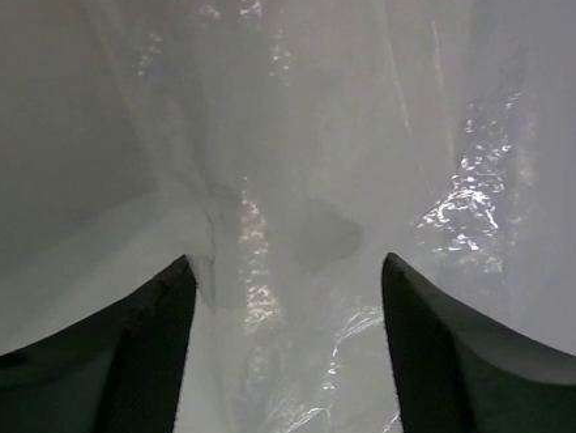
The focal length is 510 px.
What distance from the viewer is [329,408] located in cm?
29.6

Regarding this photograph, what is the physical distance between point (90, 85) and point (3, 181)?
0.03m

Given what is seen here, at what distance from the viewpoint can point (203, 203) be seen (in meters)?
0.19

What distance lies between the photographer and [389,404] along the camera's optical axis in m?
0.36

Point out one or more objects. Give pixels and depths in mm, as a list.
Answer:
- zip-top bag (315, 138): 224 mm

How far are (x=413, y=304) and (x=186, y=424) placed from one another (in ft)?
0.46

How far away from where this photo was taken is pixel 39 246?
5.40 inches

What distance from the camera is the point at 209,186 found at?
193mm

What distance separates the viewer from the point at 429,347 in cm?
10.2

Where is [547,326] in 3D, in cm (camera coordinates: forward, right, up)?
(39.8, 20.4, -8.6)

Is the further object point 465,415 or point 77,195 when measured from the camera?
point 77,195

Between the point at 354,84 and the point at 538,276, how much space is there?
0.798 feet

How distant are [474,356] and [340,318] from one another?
0.20 m

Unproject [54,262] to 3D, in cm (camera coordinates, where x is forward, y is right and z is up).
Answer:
(14.2, -6.5, -1.3)

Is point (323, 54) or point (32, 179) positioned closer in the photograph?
point (32, 179)

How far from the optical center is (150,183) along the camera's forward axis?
0.534ft

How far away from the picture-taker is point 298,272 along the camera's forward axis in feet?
0.79

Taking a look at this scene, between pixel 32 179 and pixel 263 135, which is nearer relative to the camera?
pixel 32 179
